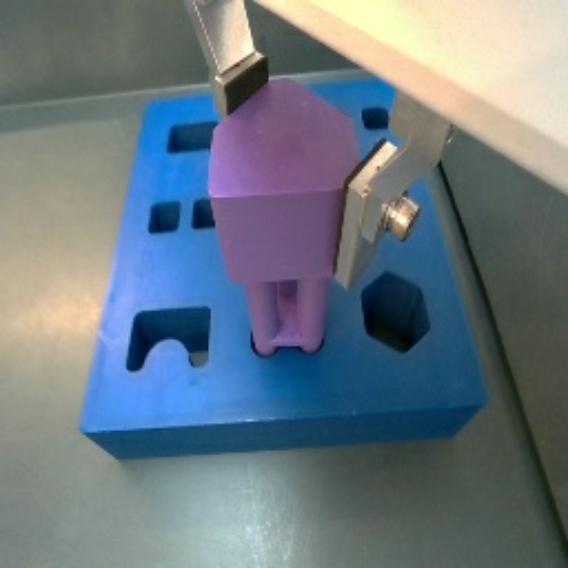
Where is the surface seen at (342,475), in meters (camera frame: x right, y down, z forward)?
(0.042, 0.092, 0.221)

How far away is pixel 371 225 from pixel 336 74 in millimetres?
337

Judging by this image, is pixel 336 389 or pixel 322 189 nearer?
pixel 322 189

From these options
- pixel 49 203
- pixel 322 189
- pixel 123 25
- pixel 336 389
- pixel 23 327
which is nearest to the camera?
pixel 322 189

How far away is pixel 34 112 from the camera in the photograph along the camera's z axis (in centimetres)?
40.5

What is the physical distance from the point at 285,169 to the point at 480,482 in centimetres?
19.8

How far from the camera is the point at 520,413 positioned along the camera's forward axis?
0.230 m

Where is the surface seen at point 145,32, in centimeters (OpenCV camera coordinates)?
(-14.5, -20.7, 37.6)

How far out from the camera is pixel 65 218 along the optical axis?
13.00 inches

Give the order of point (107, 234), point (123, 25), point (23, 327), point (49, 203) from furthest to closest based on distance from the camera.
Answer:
point (123, 25), point (49, 203), point (107, 234), point (23, 327)

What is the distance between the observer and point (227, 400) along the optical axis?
195 mm

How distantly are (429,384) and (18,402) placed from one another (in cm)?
28.4

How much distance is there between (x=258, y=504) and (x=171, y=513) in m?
0.055

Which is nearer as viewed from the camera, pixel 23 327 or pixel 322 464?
pixel 322 464

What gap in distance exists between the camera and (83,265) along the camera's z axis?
0.305 m

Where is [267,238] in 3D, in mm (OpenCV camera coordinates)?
(-4, -13, 130)

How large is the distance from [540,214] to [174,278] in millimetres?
257

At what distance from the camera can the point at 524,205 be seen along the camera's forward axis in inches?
9.90

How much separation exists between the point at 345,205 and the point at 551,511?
0.675 feet

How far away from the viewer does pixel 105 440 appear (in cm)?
20.1

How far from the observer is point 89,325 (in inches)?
10.98

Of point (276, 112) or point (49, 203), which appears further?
point (49, 203)

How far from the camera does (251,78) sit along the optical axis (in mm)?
137
